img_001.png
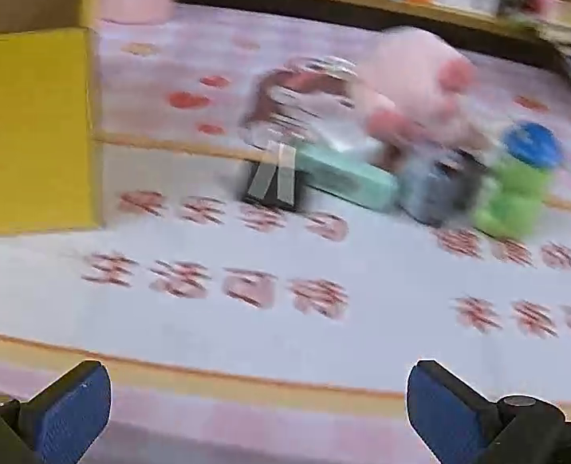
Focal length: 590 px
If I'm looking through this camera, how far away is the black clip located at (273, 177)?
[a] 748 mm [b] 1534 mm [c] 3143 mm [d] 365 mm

d

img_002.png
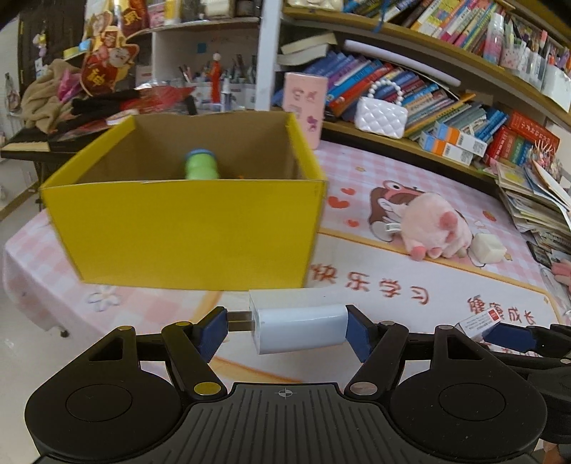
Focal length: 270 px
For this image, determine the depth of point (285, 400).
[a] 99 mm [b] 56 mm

b

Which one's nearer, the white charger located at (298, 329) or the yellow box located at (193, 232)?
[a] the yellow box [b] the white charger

b

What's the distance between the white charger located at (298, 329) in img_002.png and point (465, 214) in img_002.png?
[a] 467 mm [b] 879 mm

a

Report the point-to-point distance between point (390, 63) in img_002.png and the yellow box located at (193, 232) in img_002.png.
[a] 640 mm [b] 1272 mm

a

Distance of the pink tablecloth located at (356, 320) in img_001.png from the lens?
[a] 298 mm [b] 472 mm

a

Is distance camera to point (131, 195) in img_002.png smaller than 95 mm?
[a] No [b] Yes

a

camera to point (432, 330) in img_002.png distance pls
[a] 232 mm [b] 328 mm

a

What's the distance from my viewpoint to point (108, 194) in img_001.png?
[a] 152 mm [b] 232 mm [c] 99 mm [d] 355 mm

d

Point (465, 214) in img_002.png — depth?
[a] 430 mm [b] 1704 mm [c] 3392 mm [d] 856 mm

a

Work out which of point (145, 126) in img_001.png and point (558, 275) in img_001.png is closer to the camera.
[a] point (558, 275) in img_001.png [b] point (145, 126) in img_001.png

a

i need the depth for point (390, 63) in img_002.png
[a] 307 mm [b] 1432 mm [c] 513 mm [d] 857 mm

c

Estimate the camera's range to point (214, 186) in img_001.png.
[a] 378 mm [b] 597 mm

a

